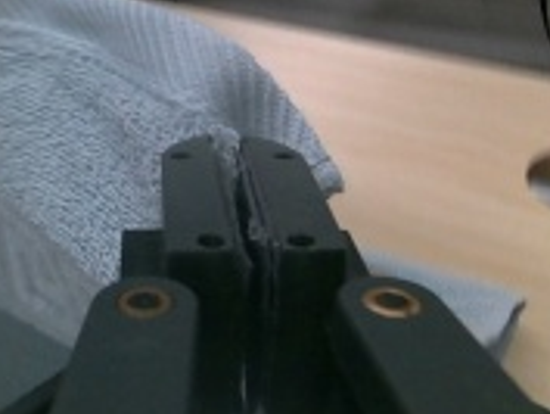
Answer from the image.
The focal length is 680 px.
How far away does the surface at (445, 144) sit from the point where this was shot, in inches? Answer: 15.6 in.
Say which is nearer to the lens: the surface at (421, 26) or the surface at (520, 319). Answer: The surface at (520, 319).
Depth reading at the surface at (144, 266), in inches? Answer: 3.3 in.
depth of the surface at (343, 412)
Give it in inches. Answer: 3.0 in.
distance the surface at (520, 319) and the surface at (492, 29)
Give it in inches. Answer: 57.8 in.
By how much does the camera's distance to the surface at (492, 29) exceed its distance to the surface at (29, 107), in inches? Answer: 58.2 in.
